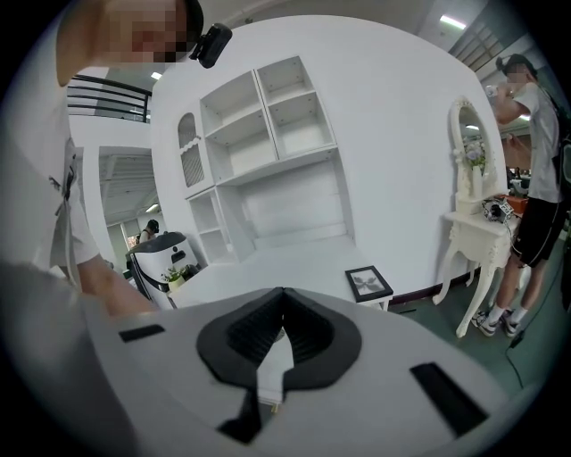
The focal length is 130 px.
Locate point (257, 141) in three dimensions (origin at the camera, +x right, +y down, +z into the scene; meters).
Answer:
(-0.192, -0.576, 0.843)

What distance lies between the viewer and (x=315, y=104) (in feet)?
1.966

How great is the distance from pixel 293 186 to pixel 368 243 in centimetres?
65.1

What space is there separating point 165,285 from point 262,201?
3.466 feet

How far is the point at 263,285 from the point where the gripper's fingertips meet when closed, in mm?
476

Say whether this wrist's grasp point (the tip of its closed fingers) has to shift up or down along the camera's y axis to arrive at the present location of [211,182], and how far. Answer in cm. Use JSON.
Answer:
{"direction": "up", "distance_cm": 29.8}

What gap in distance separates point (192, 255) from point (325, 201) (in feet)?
4.460

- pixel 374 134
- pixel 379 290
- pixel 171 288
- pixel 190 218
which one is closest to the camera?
pixel 379 290

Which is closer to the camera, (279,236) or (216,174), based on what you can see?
(216,174)

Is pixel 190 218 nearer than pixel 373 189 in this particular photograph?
No

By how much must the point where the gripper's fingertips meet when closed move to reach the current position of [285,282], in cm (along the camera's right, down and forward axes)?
(0.7, 18.2, 41.0)

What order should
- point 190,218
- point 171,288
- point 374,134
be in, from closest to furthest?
point 374,134 < point 171,288 < point 190,218

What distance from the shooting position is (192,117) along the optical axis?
64.0 cm

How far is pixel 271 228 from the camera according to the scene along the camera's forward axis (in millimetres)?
1008

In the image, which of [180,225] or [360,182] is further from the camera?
[180,225]

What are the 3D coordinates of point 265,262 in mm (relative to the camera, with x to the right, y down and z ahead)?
(-113, 223, 752)

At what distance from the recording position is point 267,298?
0.089 meters

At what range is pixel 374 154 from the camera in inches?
26.62

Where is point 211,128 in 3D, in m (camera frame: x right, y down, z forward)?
(-0.491, -0.632, 0.717)

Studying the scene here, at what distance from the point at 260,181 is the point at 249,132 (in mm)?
347

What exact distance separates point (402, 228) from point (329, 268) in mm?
654

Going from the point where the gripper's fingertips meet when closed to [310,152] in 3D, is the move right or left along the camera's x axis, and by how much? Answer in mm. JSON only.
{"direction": "right", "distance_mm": 128}

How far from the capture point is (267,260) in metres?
0.782

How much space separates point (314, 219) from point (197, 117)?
103.6cm

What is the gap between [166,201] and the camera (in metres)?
1.347

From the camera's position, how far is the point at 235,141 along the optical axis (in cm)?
84.3

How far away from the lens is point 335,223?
86.4cm
